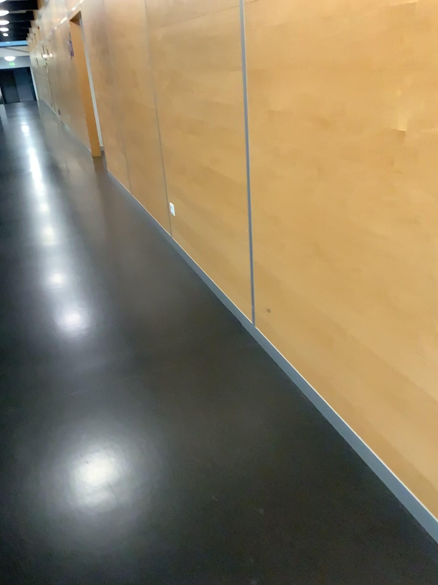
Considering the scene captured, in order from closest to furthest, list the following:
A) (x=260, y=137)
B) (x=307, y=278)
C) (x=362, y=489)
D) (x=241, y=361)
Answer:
(x=362, y=489)
(x=307, y=278)
(x=260, y=137)
(x=241, y=361)

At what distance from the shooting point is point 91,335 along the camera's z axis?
9.01ft

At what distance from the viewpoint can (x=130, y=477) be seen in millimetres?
1791

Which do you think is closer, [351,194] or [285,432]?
[351,194]

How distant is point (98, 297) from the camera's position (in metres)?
3.20

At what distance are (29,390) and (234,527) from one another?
1241 mm

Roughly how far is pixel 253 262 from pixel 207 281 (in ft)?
2.89

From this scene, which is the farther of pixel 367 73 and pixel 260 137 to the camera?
pixel 260 137

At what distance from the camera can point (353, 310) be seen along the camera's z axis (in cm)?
166

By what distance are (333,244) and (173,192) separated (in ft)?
6.97

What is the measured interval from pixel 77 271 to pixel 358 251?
256cm

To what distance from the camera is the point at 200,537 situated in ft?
5.09

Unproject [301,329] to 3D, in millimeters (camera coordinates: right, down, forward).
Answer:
(356, 184, 2074)

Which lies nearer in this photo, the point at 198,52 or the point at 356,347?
the point at 356,347

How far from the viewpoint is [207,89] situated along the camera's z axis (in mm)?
2521

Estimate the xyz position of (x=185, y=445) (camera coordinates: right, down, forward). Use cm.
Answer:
(-13, 63, 192)

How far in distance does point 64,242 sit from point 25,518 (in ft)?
9.71

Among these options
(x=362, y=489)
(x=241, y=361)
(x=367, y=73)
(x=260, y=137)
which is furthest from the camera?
(x=241, y=361)

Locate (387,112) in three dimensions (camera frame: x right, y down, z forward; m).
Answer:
(0.45, -0.46, 1.29)

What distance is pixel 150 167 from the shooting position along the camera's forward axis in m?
4.08

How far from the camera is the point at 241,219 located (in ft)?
8.02

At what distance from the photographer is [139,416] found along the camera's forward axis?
6.89 ft

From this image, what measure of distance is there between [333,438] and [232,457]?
40 cm
